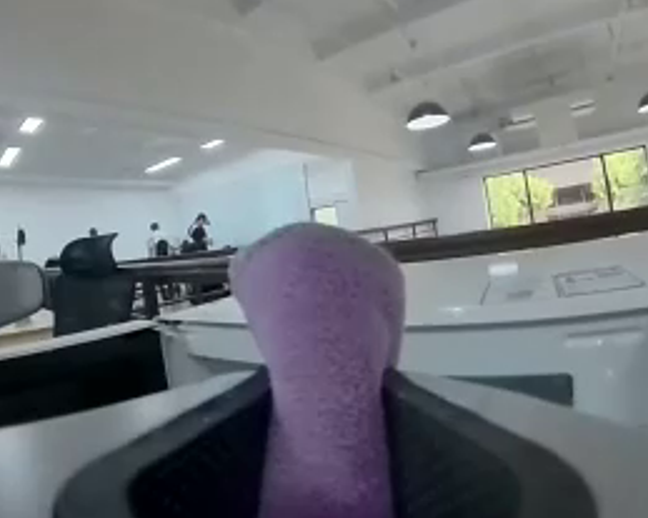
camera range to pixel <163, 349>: 0.31 m
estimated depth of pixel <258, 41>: 4.24 m
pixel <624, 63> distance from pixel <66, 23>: 7.80 m
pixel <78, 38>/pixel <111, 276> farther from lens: Pixel <78, 38>
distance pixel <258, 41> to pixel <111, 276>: 4.04 m
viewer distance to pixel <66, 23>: 2.56 m
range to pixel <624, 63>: 4.72 m
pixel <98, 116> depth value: 3.01 m
